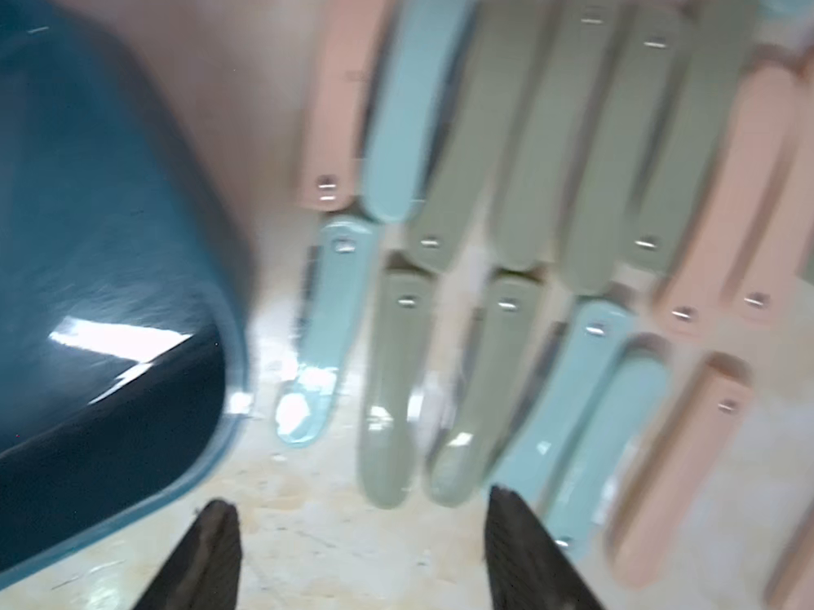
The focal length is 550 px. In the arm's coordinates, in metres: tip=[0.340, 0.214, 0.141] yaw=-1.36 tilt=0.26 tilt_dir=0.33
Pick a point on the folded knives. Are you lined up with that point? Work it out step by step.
Folded knives: at (570, 141)
Going straight down, the gripper lands at: (379, 297)
Error right in the image ≈ 0.069 m
Error up in the image ≈ 0.058 m
Image right, in the arm's axes = (cos(yaw), sin(yaw)) = (cos(-1.36), sin(-1.36)) = (0.209, -0.978)
Image up, in the arm's axes = (-sin(yaw), cos(yaw)) = (0.978, 0.209)
Move = error right · image right + error up · image up = 0.069 · (0.209, -0.978) + 0.058 · (0.978, 0.209) = (0.071, -0.055) m
New position = tip + move = (0.340, 0.214) + (0.071, -0.055) = (0.411, 0.159) m
Distance to move = √(0.071² + (-0.055)²) = 0.090 m
Lined up (within 0.02 m)? 0.090 ≥ 0.02, so no
